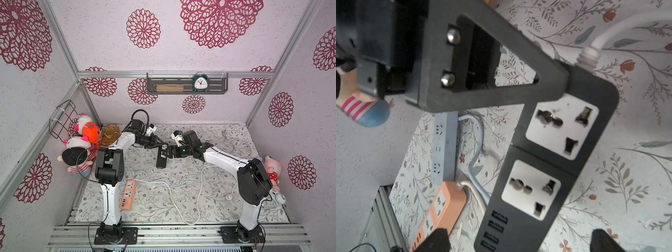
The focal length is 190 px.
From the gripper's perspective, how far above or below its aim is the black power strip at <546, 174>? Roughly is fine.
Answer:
The vertical component of the black power strip at <546, 174>'s offset from the gripper axis, in the wrist image, is 1cm up.
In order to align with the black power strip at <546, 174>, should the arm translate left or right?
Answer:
To center on the black power strip at <546, 174>, the arm must translate right.
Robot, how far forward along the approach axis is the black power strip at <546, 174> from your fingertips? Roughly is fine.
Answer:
In the gripper's forward direction, the gap from the tips to the black power strip at <546, 174> measures 4cm.
